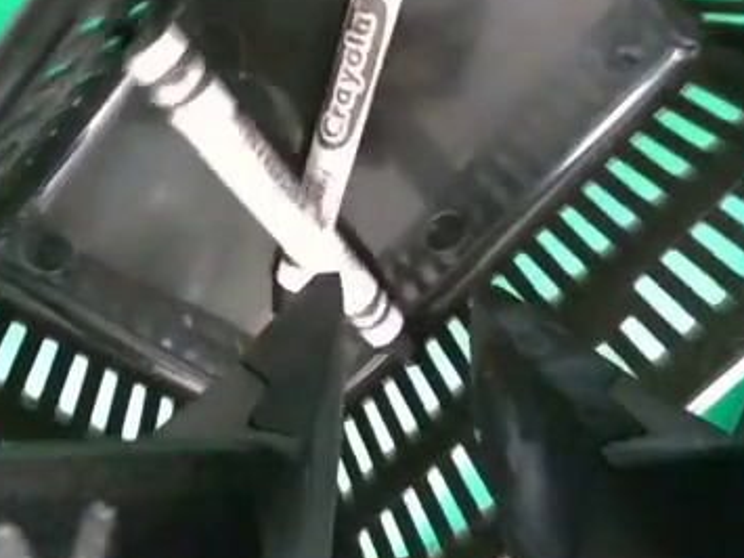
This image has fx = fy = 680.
From the fingertips, how far forward (along the gripper axis) is the black basket at pixel (686,110), in centimeters?
=> 3.8 cm
Checking alignment with the black basket at pixel (686,110): does the arm go left or right?
=> Right
